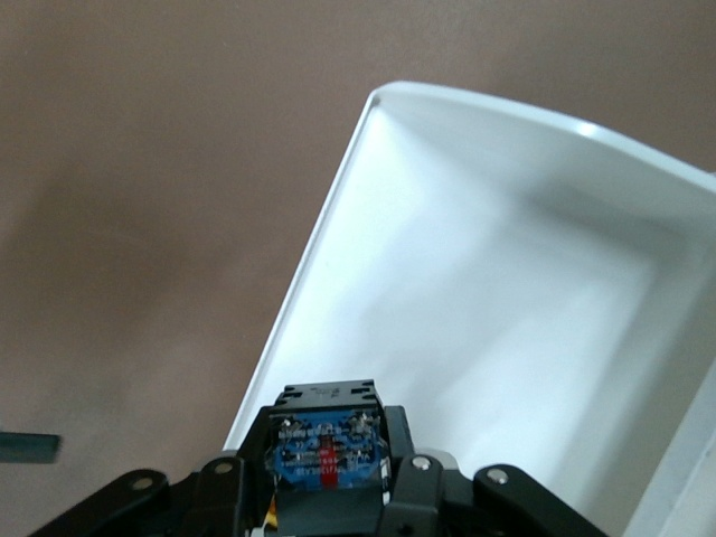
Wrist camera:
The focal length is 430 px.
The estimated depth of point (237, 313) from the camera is 357mm.
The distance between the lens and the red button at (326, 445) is 138mm.
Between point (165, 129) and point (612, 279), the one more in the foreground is point (612, 279).
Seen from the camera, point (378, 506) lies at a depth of 135mm.
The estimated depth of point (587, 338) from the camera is 223mm.
